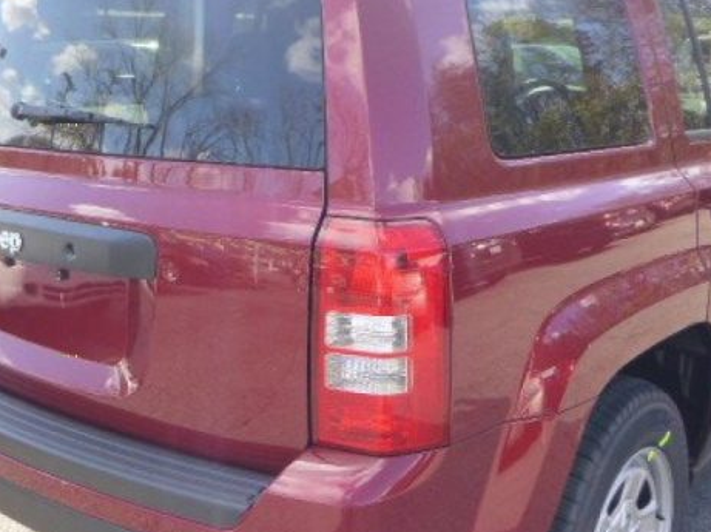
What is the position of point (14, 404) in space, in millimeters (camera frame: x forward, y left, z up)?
(2301, 861, -351)

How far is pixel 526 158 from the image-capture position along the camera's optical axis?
6.42 ft

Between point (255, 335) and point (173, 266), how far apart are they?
24 centimetres

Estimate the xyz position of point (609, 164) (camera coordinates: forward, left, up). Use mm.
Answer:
(2207, -621, 248)

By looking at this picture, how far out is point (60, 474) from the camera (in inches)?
81.4

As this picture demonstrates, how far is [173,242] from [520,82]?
2.71 feet

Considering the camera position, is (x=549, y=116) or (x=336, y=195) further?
(x=549, y=116)

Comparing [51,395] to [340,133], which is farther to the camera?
[51,395]

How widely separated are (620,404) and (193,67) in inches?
51.2

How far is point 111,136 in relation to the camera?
2.04 metres

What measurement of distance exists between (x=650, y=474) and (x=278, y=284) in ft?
4.37

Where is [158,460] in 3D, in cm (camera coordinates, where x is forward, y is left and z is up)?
(198, 43, -42)

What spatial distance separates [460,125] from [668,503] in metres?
1.40

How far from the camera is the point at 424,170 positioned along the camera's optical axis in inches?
68.0

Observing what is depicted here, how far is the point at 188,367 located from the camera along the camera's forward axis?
1915 millimetres

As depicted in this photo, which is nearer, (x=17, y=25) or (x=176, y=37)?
(x=176, y=37)

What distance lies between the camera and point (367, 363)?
5.62ft

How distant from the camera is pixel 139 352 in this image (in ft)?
6.55

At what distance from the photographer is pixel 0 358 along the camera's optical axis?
2323 mm

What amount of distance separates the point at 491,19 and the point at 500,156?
308 mm

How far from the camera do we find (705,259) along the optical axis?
8.23 ft
